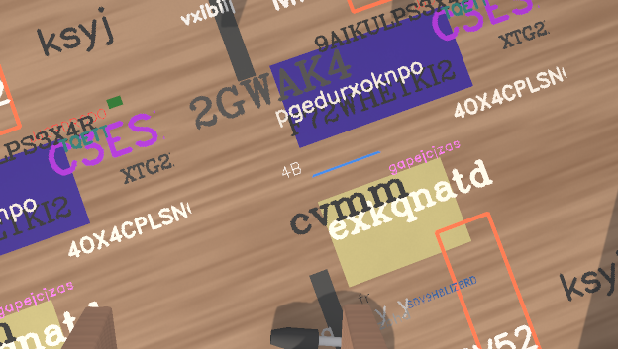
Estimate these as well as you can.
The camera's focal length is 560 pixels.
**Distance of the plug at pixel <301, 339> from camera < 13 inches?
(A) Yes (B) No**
(A)

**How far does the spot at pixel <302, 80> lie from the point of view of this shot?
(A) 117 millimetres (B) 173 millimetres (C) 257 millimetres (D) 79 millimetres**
(C)

